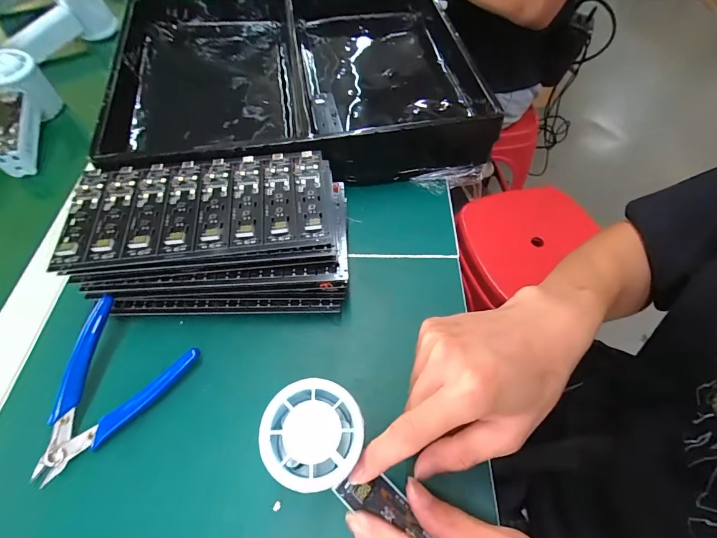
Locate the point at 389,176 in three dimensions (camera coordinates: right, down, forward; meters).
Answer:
(0.032, -0.094, 0.375)

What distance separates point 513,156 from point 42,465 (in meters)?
1.012

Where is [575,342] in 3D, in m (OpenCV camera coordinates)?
(0.131, 0.044, 0.222)

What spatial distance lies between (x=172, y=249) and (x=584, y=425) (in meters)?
0.392

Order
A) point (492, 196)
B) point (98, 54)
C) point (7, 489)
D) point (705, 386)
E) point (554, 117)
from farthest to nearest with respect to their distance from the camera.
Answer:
point (554, 117)
point (492, 196)
point (98, 54)
point (705, 386)
point (7, 489)

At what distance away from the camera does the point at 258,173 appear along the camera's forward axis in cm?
30.8

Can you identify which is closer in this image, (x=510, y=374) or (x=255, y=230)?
(x=510, y=374)

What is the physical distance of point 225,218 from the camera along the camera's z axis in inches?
11.12

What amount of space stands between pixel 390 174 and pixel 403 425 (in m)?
0.253

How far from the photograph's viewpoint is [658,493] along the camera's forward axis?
29.0 cm

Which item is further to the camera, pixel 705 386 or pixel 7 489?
pixel 705 386

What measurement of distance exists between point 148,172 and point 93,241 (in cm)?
7.4

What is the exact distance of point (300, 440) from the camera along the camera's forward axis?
20.3 cm

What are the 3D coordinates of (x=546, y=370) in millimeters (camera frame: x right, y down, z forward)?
(106, 57, 206)

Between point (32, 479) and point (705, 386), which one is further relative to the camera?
point (705, 386)

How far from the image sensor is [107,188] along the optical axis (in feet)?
0.980

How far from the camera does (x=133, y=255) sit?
26.3 centimetres

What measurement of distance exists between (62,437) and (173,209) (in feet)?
0.569

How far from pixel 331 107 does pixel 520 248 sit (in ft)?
1.610

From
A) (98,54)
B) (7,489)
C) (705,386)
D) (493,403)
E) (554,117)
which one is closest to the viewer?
(493,403)

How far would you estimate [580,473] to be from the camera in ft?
1.095

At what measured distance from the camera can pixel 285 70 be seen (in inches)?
16.94

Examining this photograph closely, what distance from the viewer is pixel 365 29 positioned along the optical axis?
0.494m
